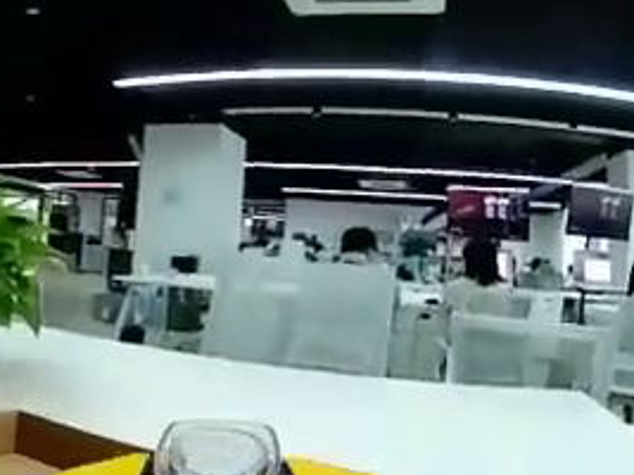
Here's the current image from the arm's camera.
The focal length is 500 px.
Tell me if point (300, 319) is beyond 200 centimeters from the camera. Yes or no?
No

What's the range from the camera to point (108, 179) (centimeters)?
480.2 centimeters, roughly.

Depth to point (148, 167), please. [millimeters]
It's about 4881 millimeters away.

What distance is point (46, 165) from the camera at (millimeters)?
Somewhere near 4487 millimeters.

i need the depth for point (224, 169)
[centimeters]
496.6 centimeters.

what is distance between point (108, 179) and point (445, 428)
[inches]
Roughly 187.5 inches in a straight line.

